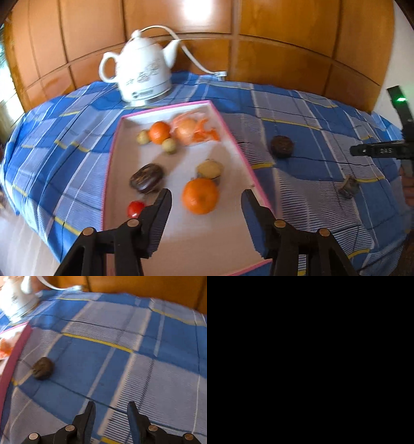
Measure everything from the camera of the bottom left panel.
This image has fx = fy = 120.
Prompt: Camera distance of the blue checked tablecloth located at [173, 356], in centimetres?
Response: That's 20.4 centimetres.

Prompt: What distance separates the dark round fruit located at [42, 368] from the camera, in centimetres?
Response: Close to 20.1 centimetres.

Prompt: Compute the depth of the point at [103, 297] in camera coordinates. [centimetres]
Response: That's 35.5 centimetres.

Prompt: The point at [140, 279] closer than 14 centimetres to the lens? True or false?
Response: false

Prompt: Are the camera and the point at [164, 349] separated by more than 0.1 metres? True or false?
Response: true

